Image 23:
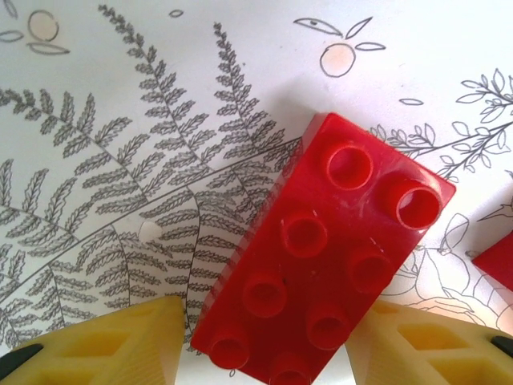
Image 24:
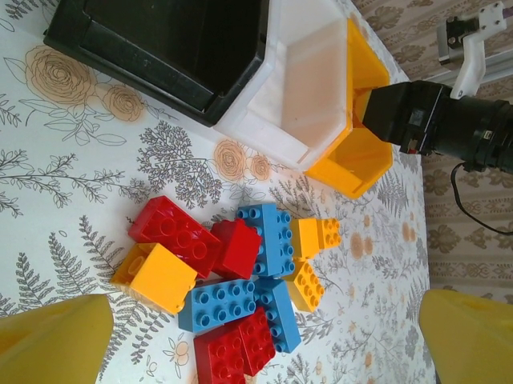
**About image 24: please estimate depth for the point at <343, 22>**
0.34 m

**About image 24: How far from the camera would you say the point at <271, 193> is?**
0.34 m

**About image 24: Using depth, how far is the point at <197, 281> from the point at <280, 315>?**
0.08 m

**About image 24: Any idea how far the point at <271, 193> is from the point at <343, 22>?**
0.21 m

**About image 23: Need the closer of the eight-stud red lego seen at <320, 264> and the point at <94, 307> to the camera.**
the eight-stud red lego seen at <320, 264>

